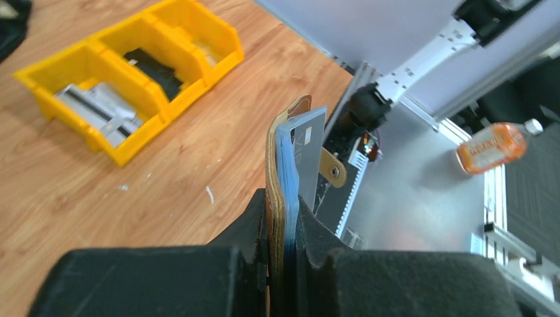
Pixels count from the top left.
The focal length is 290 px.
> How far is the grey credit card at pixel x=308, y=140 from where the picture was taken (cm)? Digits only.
17.3
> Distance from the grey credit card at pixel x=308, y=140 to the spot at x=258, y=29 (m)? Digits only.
0.683
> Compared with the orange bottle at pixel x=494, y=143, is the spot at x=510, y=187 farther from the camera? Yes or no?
yes
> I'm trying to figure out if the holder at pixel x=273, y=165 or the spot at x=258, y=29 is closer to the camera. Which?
holder at pixel x=273, y=165
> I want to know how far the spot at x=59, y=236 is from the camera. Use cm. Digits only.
39.2
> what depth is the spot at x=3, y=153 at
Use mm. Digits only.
410
